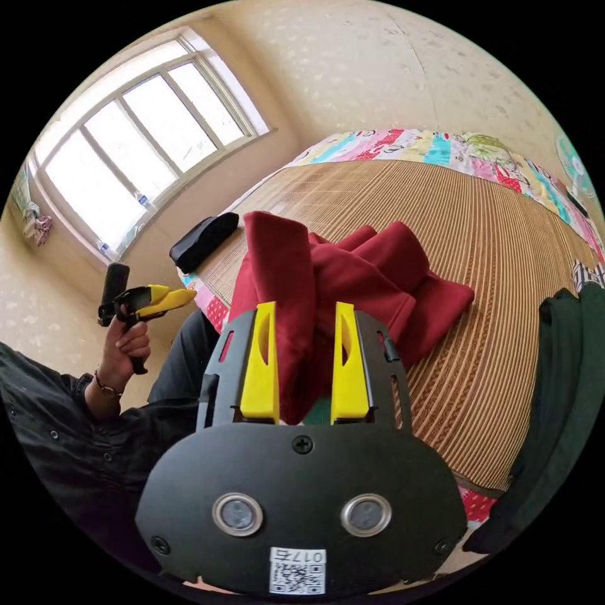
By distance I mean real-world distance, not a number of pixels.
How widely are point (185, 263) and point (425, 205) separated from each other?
0.87 m

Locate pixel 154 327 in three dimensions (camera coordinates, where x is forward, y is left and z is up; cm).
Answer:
(122.9, 128.6, -16.0)

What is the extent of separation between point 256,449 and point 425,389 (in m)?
0.25

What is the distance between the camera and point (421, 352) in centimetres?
20.2

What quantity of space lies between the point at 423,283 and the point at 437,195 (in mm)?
379

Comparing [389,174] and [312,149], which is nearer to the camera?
[389,174]

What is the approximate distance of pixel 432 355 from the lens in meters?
0.21

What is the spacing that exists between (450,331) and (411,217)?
0.30 metres

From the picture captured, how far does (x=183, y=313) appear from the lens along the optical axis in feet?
4.36

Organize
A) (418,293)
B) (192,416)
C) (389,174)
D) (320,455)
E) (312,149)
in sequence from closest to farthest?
(320,455), (418,293), (192,416), (389,174), (312,149)

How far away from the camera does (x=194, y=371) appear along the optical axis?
1.363ft

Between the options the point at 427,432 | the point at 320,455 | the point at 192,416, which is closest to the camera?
the point at 320,455

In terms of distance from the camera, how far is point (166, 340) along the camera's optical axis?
52.06 inches

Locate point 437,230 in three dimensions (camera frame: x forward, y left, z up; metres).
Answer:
(0.310, -0.308, 0.177)

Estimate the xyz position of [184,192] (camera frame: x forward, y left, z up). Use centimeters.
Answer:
(103.1, 91.9, 91.4)

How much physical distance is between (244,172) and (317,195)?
3.718 ft

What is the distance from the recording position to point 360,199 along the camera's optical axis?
0.46 metres

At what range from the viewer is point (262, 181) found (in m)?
0.97

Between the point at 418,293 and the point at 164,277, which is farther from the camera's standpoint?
the point at 164,277

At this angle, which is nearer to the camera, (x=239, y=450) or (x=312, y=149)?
(x=239, y=450)

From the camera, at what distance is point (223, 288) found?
0.50 meters

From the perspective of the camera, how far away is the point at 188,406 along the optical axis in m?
0.34

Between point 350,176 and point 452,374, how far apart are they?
726 mm
